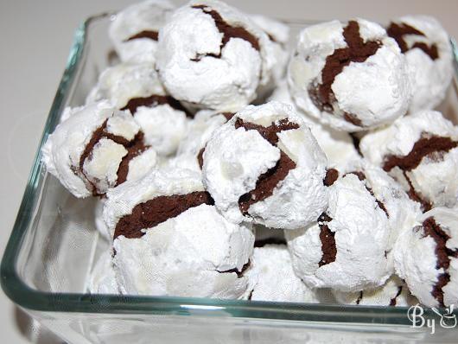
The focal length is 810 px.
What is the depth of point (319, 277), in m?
0.221
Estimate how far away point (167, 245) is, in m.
0.210
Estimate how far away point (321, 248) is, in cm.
21.7
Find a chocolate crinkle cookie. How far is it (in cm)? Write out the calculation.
Position in the image: (174, 239)
Opposite edges: (107, 196), (247, 283)
Size in pixels = √((247 - 107)² + (283 - 196)²) = 165 px
Real size ≈ 4.3 cm
Distance = focal length × real size / size in pixels = 810 × 4.3 / 165 = 21.1 cm
